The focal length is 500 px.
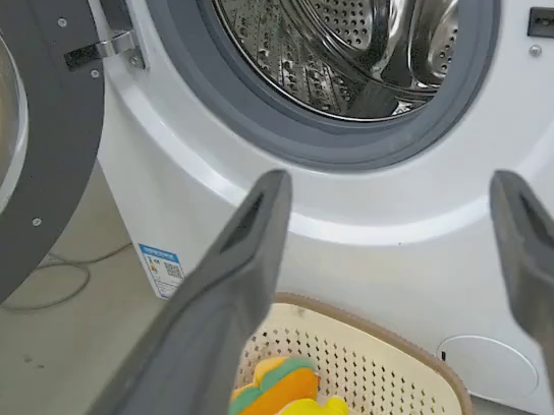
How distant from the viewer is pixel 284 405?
1.942 feet

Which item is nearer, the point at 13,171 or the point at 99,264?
the point at 13,171

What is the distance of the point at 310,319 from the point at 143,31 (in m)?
0.37

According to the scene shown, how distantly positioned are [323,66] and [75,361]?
582 mm

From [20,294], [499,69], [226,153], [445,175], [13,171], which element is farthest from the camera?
[20,294]

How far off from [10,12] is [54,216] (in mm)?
197

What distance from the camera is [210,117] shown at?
56.6cm

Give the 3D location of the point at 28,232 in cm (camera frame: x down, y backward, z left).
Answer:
(2.2, -53.5, 23.4)

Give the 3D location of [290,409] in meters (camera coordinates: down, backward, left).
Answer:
(0.223, -0.581, -0.018)

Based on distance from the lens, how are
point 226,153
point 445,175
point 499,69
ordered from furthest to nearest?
point 226,153 → point 445,175 → point 499,69

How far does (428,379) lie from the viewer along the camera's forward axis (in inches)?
20.34

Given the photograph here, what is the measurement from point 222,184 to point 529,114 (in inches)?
14.08

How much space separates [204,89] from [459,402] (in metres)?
0.41

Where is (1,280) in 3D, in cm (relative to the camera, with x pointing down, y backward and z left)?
(6.6, -52.7, 25.2)

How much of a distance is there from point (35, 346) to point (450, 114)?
0.74 m

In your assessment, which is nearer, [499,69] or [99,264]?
[499,69]

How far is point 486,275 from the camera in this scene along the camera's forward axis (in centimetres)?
46.8

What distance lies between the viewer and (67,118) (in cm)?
52.9

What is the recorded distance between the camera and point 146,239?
2.450 ft

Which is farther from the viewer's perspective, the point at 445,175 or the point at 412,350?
the point at 412,350

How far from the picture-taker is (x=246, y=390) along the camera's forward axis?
59.5 centimetres

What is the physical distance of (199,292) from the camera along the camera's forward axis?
87mm

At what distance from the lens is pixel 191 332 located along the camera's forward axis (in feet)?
0.26
